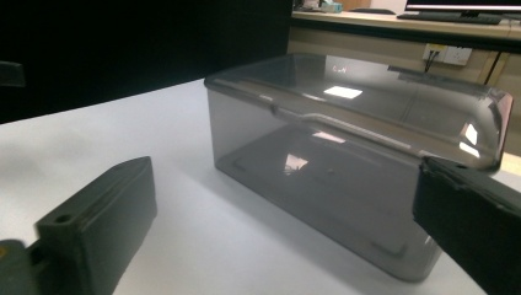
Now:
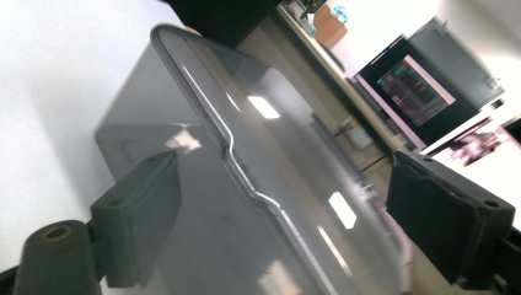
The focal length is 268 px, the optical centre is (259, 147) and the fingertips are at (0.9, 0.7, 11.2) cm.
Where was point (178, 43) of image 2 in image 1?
[226, 75]
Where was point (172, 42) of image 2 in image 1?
[220, 77]
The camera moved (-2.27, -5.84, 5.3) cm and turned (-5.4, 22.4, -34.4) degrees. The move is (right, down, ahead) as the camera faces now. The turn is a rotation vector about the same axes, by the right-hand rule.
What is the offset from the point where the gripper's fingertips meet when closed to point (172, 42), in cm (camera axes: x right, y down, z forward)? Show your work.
Match in image 1: (220, 77)
Lens distortion: small
With the camera's turn undone = (220, 77) rotated by (5.4, -22.4, 34.4) degrees = (169, -4)
Parallax in y = -4 - 42 = -46 px
Pixels from centre = -4 - 147 = -151 px
Depth = (focal length * move down - pixels from centre * move ahead) / parallax = (268 * (-5.84) - (-151) * 5.3) / (-46) = (-1565.12 - (-800.3)) / (-46) = -764.82 / (-46) = 16.6 cm
Right of the camera = (x - centre x) * depth / focal length = (172 - 259) * 16.6 / 268 = -5.4 cm
Down from the camera = (y - centre y) * depth / focal length = (42 - 147) * 16.6 / 268 = -6.5 cm
From the fingertips = (right, down, depth) - fingertips = (-5.4, -6.5, 16.6) - (0.9, 0.7, 11.2) = (-6.3, -7.2, 5.4) cm
Would the fingertips close on that exact spot? no
